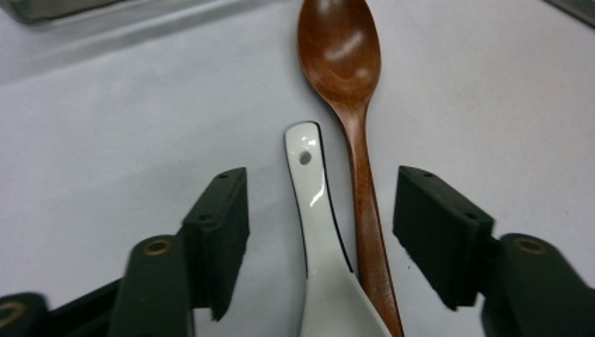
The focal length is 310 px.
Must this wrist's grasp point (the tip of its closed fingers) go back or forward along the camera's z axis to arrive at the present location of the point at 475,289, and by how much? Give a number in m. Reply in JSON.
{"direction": "back", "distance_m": 0.042}

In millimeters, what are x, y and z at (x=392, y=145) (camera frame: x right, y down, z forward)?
(47, -12, 152)

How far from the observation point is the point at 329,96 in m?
0.144

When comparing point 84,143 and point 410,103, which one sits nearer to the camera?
point 84,143

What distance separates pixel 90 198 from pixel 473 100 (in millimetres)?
194

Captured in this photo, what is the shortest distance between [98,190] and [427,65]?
0.173 metres

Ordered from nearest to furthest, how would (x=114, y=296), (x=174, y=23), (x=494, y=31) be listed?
(x=114, y=296) < (x=174, y=23) < (x=494, y=31)

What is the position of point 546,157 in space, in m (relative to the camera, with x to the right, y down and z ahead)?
(0.135, -0.006, 0.164)

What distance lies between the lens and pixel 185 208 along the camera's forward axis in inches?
5.16

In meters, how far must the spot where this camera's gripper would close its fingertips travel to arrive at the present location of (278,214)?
0.032

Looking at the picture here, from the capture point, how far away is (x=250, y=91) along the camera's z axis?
14.8cm

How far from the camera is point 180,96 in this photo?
143 mm

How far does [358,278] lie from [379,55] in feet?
0.351

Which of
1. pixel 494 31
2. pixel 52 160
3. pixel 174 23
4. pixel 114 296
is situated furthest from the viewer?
pixel 494 31

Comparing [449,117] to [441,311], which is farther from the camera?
[449,117]

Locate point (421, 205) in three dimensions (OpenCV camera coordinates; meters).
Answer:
(0.035, 0.010, 0.085)

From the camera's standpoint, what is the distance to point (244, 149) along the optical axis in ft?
0.463

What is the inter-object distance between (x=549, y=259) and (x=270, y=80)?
5.00 inches

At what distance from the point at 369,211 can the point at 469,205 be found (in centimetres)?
6.5

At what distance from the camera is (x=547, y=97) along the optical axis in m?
0.174

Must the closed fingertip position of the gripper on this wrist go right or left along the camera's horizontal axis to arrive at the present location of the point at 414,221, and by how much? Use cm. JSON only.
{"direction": "right", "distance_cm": 2.5}

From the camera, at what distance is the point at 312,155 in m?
0.144

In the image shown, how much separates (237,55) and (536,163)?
0.168 meters

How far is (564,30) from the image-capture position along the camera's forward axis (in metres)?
0.187

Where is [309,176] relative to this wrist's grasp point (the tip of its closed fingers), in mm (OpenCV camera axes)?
(-4, -4, 28)

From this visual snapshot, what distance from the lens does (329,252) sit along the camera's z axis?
0.443ft
